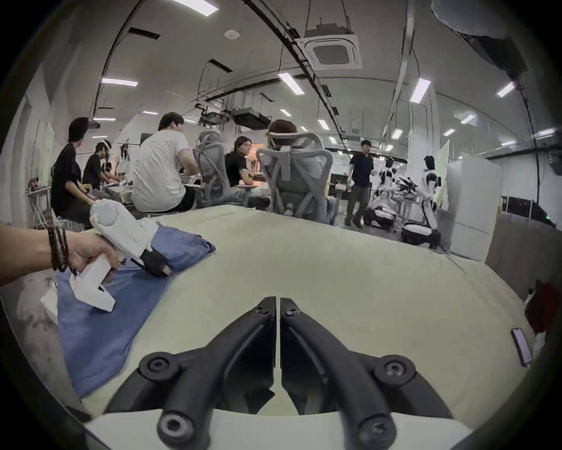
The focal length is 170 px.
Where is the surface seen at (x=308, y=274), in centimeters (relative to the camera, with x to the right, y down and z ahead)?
(7.5, 13.2, 43.7)

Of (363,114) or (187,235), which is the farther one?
(363,114)

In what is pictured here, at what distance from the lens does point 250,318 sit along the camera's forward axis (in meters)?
0.081

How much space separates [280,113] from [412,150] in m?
5.468

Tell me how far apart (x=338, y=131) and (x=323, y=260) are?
774.0 centimetres

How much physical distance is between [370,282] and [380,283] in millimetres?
35

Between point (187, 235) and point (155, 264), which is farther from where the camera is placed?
point (187, 235)

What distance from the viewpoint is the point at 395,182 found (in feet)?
8.936

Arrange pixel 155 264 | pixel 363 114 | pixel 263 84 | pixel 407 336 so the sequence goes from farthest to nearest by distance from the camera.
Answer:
pixel 363 114
pixel 263 84
pixel 155 264
pixel 407 336

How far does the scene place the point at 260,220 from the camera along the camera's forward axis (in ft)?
3.022

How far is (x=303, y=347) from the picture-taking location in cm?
6.2

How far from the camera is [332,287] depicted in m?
0.382

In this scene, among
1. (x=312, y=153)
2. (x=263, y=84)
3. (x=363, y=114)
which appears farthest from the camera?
(x=363, y=114)

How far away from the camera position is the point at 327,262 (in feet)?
1.683

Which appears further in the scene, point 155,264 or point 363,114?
point 363,114

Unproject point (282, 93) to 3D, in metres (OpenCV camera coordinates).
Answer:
(0.050, -5.395, 5.429)

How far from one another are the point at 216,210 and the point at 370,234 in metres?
2.606

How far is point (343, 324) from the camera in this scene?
264 mm

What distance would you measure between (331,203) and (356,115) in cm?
680.6

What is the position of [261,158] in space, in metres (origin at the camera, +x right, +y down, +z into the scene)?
(-0.134, -0.448, 1.062)

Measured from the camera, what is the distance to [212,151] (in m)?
1.256

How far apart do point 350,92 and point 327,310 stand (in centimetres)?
740.3

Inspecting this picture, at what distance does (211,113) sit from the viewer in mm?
5741
